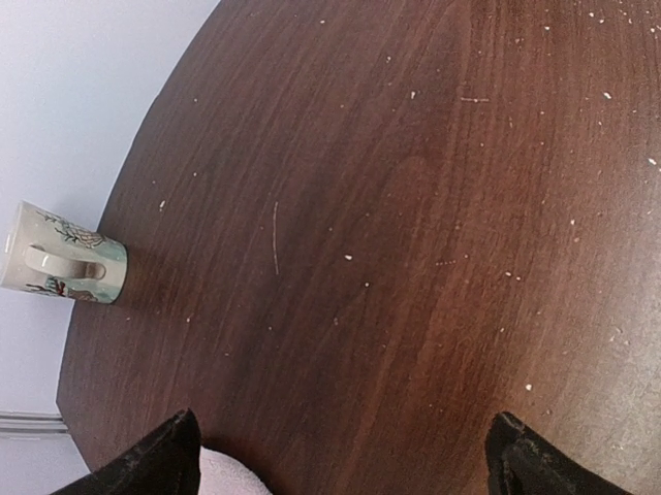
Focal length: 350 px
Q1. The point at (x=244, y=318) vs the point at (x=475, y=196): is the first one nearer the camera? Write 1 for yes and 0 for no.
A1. 0

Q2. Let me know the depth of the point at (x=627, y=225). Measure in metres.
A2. 0.136 meters

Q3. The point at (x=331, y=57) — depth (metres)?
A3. 0.270 meters

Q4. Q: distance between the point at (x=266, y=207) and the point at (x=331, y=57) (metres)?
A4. 0.147 meters

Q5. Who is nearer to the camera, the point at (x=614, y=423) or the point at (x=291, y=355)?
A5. the point at (x=614, y=423)

